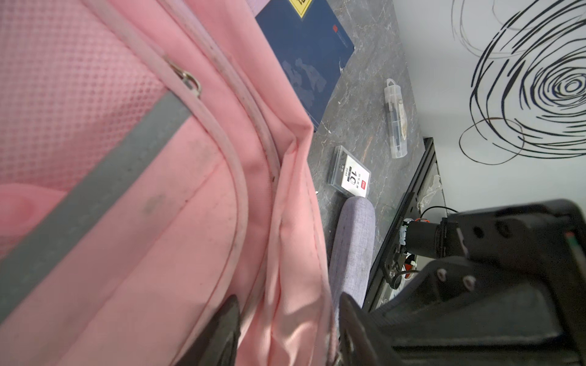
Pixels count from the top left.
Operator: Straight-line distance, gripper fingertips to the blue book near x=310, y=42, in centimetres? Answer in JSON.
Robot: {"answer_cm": 25.1}
